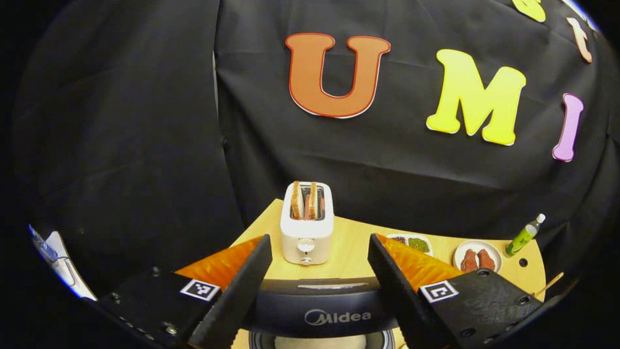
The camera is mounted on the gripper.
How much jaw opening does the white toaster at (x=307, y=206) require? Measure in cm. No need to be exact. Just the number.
11
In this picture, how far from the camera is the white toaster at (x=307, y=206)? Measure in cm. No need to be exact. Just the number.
46
